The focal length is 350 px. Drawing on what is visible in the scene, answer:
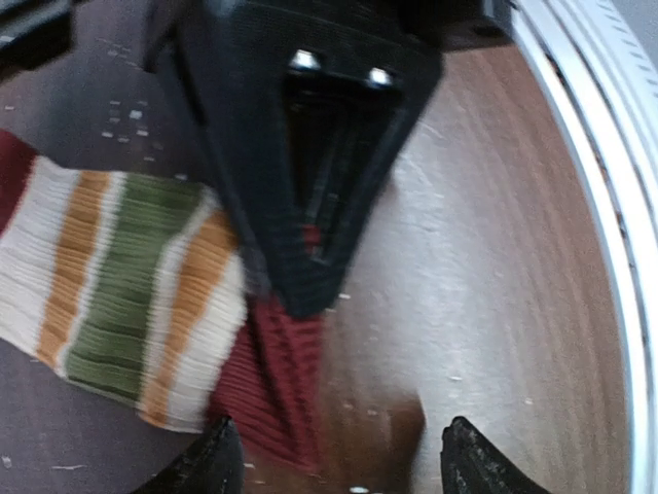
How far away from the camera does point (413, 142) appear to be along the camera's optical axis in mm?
125

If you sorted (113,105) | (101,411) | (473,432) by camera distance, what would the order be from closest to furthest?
(473,432) < (101,411) < (113,105)

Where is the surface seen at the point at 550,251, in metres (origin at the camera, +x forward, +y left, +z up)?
(0.121, -0.085, 0.002)

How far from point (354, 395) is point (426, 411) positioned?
1.01 inches

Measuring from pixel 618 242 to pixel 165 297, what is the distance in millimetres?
188

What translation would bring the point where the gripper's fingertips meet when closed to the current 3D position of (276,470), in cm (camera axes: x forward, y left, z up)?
(0.8, 2.2, -1.9)

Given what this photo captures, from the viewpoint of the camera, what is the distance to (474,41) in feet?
0.225

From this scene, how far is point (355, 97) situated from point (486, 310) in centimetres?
8.4

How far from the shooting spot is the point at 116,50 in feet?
0.418

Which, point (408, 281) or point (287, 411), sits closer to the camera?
point (287, 411)

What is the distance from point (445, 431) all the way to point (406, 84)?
9.8 cm

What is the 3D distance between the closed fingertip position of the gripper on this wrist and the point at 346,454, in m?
0.017

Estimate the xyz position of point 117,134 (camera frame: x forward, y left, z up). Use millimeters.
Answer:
(119, 92, 52)

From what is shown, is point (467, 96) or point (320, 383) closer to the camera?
point (320, 383)

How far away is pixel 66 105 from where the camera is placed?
0.121m

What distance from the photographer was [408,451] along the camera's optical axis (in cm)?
10.5

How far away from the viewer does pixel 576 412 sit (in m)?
0.110

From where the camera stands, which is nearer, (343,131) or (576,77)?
(343,131)

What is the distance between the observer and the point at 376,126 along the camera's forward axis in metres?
0.083

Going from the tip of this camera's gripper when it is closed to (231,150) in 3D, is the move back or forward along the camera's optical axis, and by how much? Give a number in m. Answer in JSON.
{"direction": "back", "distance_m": 0.031}

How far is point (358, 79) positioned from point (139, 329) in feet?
0.333

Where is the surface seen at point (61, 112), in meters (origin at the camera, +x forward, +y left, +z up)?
(0.120, 0.133, 0.070)

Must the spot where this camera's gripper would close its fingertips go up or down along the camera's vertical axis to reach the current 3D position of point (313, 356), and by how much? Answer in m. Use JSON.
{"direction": "up", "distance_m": 0.025}

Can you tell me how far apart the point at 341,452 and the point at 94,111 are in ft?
0.568

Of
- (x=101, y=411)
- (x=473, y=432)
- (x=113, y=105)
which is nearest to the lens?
(x=473, y=432)

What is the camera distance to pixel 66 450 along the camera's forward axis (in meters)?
0.095

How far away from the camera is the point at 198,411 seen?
0.314 ft
